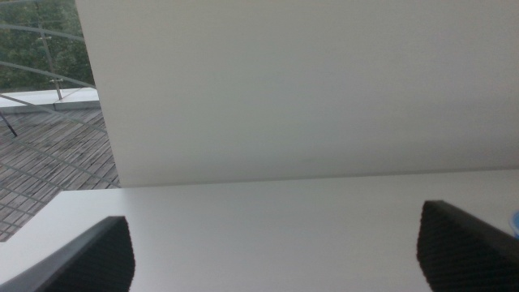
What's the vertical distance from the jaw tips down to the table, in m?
0.214 m

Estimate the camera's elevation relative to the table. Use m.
0.286 m

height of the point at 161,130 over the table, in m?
0.083 m

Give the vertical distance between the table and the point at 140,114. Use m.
0.115 m

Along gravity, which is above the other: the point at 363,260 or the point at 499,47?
the point at 499,47

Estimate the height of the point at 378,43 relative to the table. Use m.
0.203 m

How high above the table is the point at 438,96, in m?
0.111 m

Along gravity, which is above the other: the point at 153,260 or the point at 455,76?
the point at 455,76

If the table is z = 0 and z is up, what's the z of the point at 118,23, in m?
0.262 m

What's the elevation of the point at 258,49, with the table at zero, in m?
0.208 m

